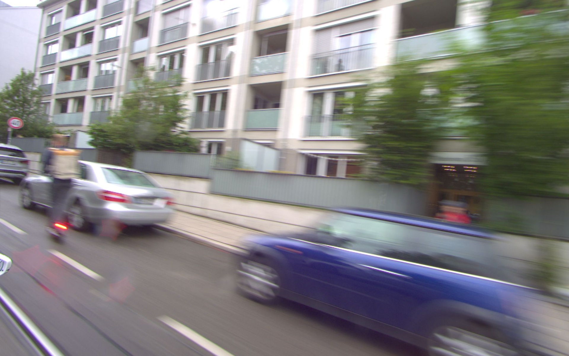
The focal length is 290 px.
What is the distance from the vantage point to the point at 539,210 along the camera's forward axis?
6.36 metres

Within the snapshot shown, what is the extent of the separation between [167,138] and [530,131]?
13.9 m

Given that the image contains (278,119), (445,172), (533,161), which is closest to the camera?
(533,161)

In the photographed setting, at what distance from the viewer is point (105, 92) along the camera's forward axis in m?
22.6

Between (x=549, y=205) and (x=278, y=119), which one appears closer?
(x=549, y=205)

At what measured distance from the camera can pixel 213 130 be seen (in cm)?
1635

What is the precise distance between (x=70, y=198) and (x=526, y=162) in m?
9.12

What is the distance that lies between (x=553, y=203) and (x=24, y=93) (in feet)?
91.9

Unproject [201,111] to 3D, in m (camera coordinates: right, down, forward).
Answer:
(-4.92, -4.16, 17.12)

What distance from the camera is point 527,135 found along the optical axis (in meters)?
5.99

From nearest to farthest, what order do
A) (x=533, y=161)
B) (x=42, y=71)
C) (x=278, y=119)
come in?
(x=533, y=161) → (x=278, y=119) → (x=42, y=71)

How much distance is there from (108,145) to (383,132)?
1357 centimetres

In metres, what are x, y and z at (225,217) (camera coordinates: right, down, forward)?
(-2.04, 1.01, 9.80)

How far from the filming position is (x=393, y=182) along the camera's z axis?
7126mm

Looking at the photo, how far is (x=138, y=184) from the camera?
721 cm

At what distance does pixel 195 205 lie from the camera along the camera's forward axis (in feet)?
34.7

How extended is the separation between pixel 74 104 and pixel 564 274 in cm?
3175

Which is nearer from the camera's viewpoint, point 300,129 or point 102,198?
point 102,198

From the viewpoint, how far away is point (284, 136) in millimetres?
13789

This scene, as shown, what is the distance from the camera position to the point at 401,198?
281 inches

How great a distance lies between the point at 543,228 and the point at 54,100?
34513 mm

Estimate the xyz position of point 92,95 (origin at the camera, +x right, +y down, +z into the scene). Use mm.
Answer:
(-15527, -6993, 23479)

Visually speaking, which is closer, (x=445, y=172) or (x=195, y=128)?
(x=445, y=172)
